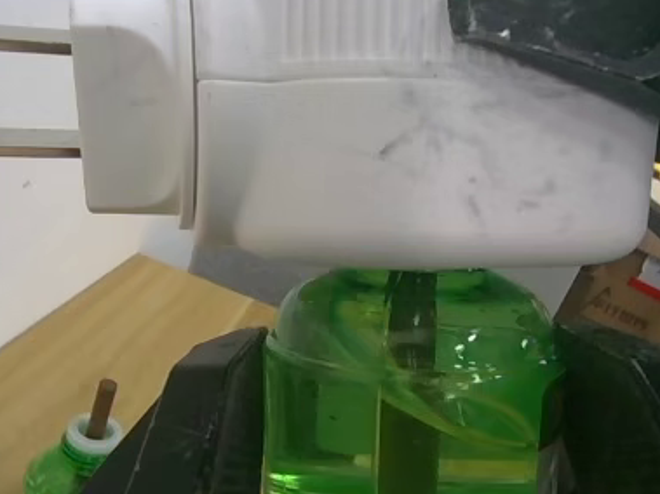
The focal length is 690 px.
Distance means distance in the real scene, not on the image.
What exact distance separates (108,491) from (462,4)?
57 mm

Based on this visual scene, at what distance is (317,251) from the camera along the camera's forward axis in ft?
0.243

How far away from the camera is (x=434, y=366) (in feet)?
0.265

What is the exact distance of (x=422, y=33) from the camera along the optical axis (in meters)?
0.068

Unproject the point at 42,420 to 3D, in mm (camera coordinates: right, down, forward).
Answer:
(-140, 85, 332)

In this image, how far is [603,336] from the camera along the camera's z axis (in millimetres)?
88

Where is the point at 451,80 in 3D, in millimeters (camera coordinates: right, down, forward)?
(12, -16, 69)

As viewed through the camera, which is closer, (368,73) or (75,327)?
(368,73)

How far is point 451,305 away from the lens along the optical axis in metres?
0.084

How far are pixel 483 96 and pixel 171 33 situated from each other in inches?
1.25

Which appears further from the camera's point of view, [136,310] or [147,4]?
[136,310]

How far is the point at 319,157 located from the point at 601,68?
1.12 inches

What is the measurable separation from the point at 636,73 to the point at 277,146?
0.116ft

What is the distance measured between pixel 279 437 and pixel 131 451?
25mm

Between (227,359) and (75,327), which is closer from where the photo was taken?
(227,359)

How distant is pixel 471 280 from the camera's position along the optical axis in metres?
0.087

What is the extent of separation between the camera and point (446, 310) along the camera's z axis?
8.4 centimetres

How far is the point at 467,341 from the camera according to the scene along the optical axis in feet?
0.271

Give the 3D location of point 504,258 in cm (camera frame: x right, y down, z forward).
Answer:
(1.8, 0.1, 7.2)

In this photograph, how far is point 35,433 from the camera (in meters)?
0.322

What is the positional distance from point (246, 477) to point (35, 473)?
224mm
